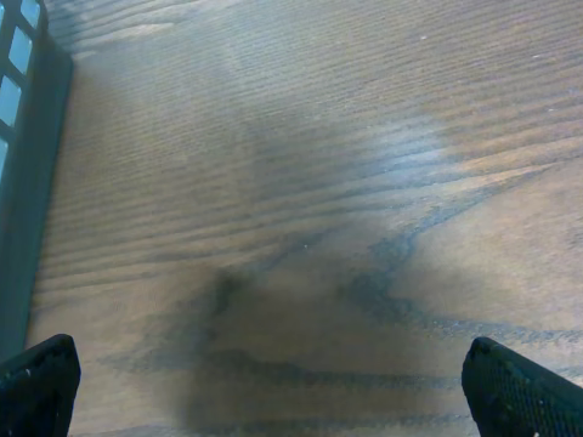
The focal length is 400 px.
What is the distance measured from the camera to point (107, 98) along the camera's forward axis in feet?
0.834

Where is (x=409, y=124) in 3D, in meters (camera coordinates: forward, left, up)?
(0.210, -0.062, 0.049)

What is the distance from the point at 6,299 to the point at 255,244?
5.08 inches

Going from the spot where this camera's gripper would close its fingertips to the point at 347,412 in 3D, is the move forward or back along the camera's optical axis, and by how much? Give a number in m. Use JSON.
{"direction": "forward", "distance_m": 0.070}

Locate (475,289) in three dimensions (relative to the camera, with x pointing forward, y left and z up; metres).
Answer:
(0.174, -0.079, -0.031)

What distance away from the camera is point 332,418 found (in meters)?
0.165

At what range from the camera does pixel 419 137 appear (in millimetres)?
206

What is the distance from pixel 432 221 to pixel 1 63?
229 mm

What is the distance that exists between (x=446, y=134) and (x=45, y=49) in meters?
0.245

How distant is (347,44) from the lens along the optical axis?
237 mm

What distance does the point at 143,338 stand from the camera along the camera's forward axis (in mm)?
190

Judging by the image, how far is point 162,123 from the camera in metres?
0.239

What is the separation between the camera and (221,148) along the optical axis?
0.224 meters

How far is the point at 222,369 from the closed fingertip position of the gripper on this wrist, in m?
0.095

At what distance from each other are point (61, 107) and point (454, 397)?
27.8cm

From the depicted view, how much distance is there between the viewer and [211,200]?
212 millimetres

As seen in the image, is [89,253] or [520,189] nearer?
[520,189]

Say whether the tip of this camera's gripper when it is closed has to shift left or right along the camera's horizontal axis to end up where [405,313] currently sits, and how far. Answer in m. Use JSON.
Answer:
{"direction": "right", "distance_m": 0.056}

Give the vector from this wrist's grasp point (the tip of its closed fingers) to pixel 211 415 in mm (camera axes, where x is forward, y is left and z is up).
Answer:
(78, 29, -54)

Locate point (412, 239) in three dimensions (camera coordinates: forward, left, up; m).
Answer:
(0.187, -0.056, -0.010)

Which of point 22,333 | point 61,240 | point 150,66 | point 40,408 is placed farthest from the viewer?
point 150,66

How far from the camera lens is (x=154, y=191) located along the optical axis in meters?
0.221

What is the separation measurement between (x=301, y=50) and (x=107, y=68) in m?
0.136

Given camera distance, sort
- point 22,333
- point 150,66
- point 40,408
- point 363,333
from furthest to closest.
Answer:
1. point 150,66
2. point 22,333
3. point 363,333
4. point 40,408

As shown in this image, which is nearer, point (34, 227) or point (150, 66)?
point (34, 227)

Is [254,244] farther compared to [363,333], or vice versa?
[254,244]

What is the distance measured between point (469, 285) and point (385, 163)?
0.071 metres
